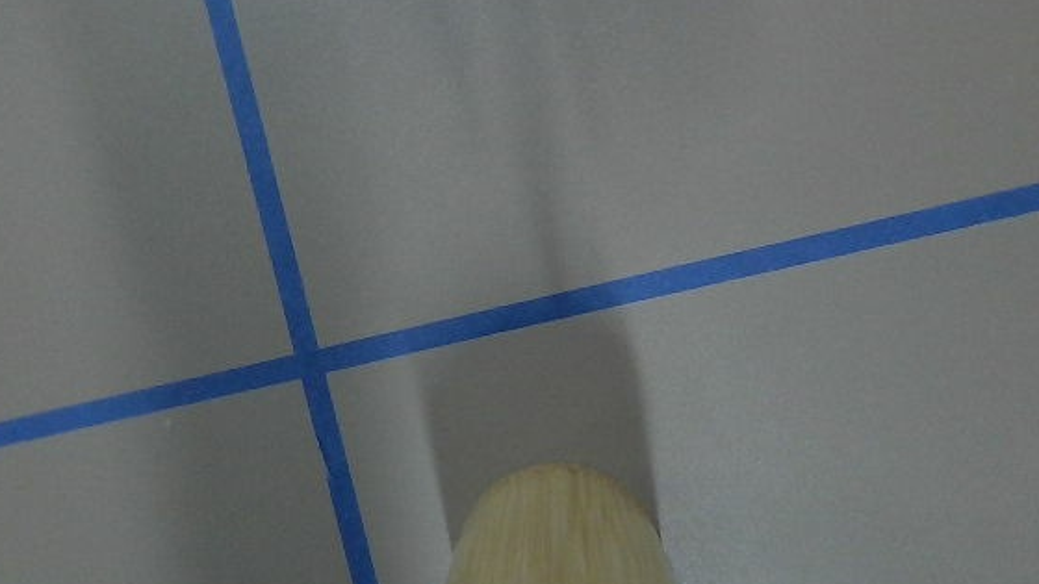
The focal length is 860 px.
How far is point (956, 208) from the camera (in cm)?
32.0
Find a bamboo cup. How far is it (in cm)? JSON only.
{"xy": [559, 570], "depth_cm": 24.6}
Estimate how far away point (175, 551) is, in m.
0.350
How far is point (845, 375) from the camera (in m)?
0.328
